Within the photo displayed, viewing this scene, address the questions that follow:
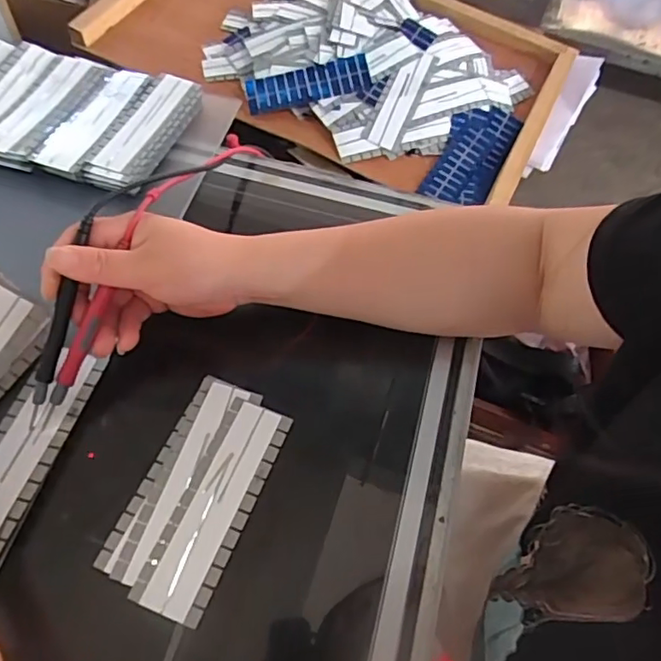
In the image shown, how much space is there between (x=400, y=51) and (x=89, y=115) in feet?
1.054

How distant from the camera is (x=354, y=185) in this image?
19.00 inches

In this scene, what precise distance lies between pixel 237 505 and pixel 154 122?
322 millimetres

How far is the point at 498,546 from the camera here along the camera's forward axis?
1.671 feet

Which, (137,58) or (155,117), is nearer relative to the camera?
(155,117)

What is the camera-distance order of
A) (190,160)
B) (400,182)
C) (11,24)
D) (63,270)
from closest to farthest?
(63,270), (190,160), (400,182), (11,24)

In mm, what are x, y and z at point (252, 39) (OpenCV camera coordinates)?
(-84, -312, 627)

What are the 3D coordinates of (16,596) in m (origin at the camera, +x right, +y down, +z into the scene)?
(-0.180, 0.153, 0.336)

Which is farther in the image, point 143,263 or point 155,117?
point 155,117

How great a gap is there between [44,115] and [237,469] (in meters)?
0.343

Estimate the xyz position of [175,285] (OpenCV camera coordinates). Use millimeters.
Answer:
(-90, -26, 339)

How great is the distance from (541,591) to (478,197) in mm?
388

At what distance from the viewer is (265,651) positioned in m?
0.631

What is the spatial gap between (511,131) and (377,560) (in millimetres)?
505

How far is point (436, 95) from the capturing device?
0.606 meters

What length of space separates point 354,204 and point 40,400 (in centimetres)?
27.2

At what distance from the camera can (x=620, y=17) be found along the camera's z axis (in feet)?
7.693

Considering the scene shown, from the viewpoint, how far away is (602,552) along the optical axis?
28.3 cm

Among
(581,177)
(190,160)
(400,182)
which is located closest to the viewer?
(190,160)

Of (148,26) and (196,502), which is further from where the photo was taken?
(148,26)

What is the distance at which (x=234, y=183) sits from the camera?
0.486 m

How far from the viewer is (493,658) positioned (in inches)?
11.94

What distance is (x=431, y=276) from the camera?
1.207 feet
